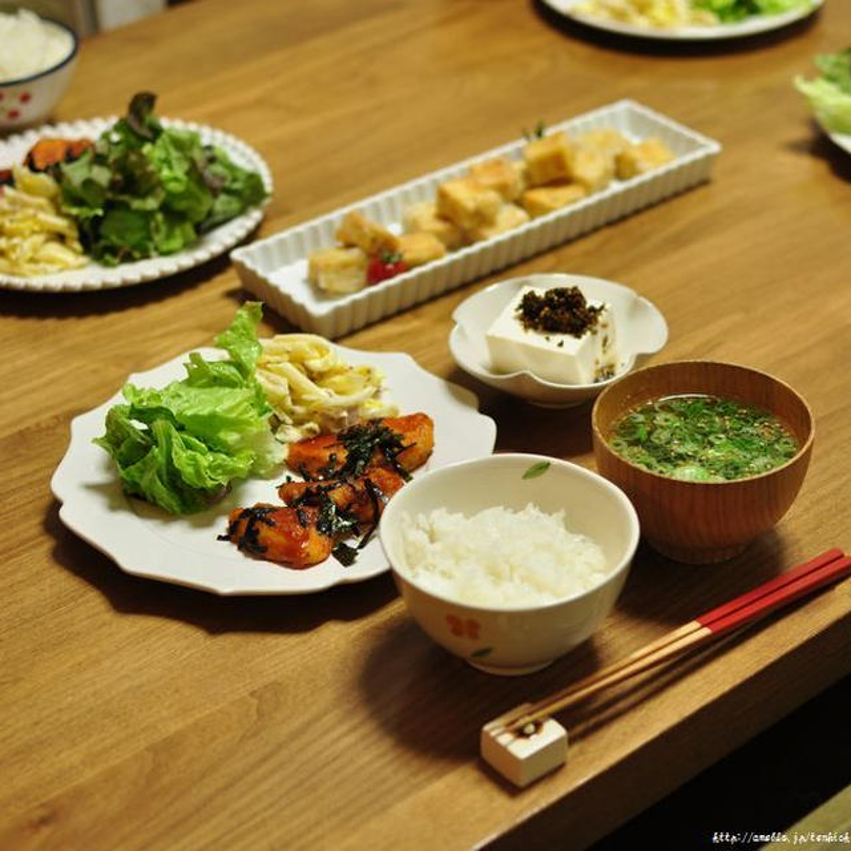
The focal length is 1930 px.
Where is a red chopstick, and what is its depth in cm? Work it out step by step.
Location: (692, 634)
Edges: (505, 728), (849, 557)
Apparent size = √((849 − 505)² + (728 − 557)²) = 384 px
Physical size ≈ 18.2 cm
Depth = focal length × physical size / apparent size = 1930 × 18.2 / 384 = 91.5 cm
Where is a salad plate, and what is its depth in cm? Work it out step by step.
Location: (198, 531)
Edges: (75, 531), (493, 427)
Apparent size = √((493 − 75)² + (531 − 427)²) = 431 px
Physical size ≈ 22.1 cm
Depth = focal length × physical size / apparent size = 1930 × 22.1 / 431 = 99.0 cm
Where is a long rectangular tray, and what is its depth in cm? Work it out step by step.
Location: (475, 259)
Edges: (259, 295), (718, 144)
Apparent size = √((718 − 259)² + (295 − 144)²) = 483 px
Physical size ≈ 31.1 cm
Depth = focal length × physical size / apparent size = 1930 × 31.1 / 483 = 124.3 cm
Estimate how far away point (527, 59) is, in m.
1.56
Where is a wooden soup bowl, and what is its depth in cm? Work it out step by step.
Location: (698, 501)
Edges: (653, 366), (743, 547)
Apparent size = √((743 − 653)² + (547 − 366)²) = 202 px
Physical size ≈ 9.9 cm
Depth = focal length × physical size / apparent size = 1930 × 9.9 / 202 = 94.6 cm
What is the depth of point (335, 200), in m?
1.33
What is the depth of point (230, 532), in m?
0.97
